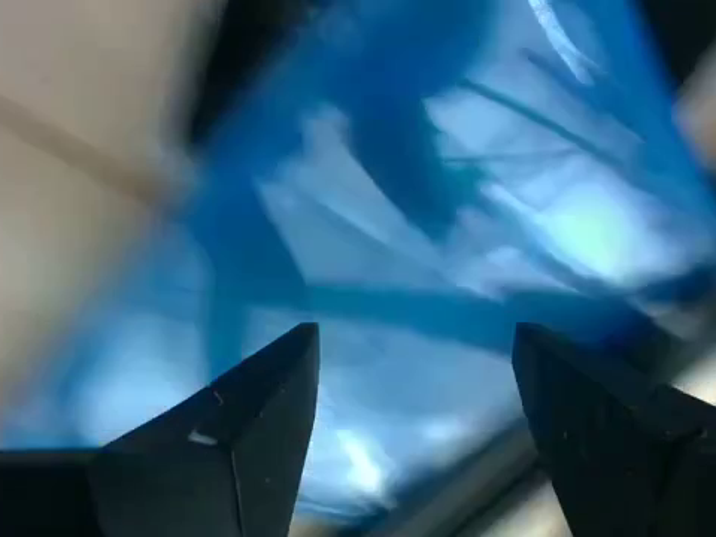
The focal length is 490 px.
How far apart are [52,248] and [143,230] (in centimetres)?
2.2

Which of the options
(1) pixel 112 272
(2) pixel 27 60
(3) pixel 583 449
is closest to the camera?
(3) pixel 583 449

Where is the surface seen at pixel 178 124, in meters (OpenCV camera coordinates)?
(-0.042, -0.034, 0.116)

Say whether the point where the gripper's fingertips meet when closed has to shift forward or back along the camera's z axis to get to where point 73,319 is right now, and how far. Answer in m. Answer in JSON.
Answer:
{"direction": "forward", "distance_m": 0.031}

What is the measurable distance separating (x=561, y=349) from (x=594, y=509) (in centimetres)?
2.6

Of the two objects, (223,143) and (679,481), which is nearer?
(679,481)

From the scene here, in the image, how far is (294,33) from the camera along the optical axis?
0.365 ft

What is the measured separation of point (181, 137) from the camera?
0.388 ft

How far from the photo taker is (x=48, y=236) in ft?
0.41

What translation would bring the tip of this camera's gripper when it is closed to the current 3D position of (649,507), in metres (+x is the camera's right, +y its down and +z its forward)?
(0.021, 0.012, -0.048)

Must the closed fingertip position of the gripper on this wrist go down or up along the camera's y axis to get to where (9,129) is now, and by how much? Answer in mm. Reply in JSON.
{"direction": "up", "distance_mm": 49}

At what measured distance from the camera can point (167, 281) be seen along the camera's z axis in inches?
5.48

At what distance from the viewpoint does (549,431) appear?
8.7cm

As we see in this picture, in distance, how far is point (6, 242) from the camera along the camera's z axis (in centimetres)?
12.2

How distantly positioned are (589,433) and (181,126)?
4.22 inches

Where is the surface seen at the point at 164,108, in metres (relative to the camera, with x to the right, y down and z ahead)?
(-0.044, -0.037, 0.113)

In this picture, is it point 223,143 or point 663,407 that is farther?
point 223,143

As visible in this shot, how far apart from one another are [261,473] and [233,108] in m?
0.08

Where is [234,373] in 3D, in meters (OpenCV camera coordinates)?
(-0.020, 0.017, 0.080)

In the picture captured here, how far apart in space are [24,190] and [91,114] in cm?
2.5

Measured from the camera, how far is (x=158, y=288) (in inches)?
5.51

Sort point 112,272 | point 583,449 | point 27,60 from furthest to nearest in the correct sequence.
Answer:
1. point 112,272
2. point 27,60
3. point 583,449

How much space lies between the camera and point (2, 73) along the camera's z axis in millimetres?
102

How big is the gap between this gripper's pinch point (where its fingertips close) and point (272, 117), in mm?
69

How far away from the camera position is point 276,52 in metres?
0.11

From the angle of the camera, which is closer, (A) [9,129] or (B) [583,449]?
(B) [583,449]

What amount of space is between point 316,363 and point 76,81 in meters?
0.08
